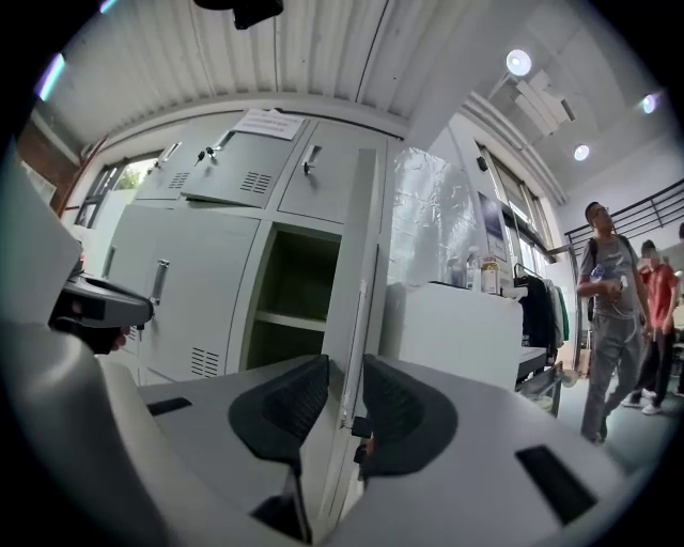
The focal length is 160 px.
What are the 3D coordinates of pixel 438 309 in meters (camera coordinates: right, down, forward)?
(0.206, 0.074, 0.332)

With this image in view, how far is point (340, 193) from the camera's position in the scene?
40.4cm

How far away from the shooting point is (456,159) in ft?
4.493

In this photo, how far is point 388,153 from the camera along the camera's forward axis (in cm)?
48.1

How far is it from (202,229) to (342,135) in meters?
0.528

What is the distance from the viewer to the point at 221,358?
0.272m

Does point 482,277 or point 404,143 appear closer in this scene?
point 482,277

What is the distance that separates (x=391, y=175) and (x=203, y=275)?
58.4cm

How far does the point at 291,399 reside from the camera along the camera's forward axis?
0.070 m

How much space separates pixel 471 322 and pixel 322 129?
2.463 ft

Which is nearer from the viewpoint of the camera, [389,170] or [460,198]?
[389,170]

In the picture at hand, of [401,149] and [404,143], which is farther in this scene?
[404,143]

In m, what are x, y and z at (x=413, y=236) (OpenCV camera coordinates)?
(0.220, -0.132, 0.511)

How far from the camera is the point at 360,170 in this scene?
0.139 meters

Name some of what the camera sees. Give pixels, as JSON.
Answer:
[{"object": "small dark latch", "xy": [361, 427]}]

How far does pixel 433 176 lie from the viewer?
600 mm

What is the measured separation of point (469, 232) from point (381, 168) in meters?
0.453

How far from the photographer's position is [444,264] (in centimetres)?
51.6
